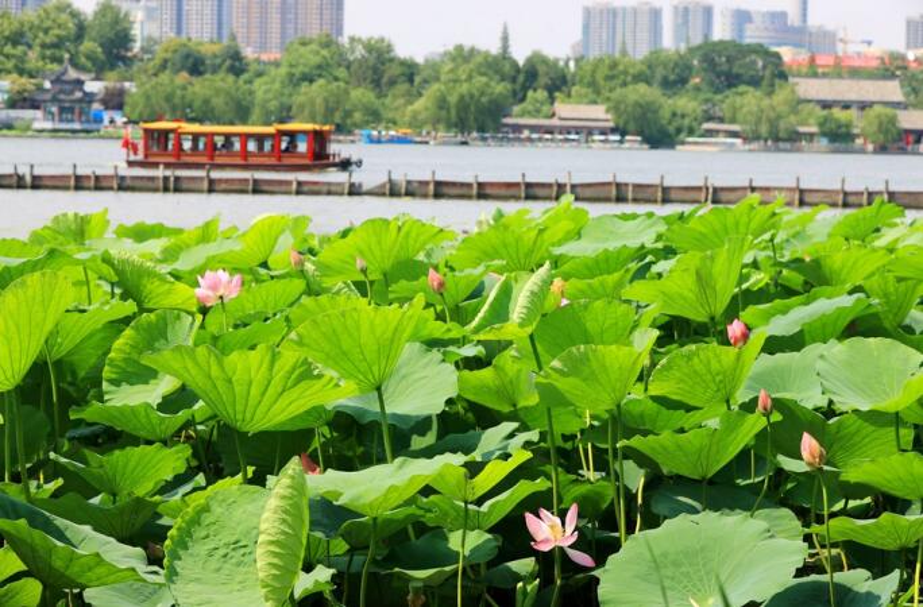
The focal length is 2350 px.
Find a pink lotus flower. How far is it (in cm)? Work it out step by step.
Location: (556, 534)
Edges: (525, 513), (595, 563)
Apparent size = √((595 − 525)² + (563 − 513)²) = 86 px
Physical size ≈ 18.3 cm
Depth = focal length × physical size / apparent size = 2350 × 18.3 / 86 = 500.1 cm
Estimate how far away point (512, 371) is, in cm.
512.1
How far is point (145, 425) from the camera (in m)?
5.11
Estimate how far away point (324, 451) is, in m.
5.13
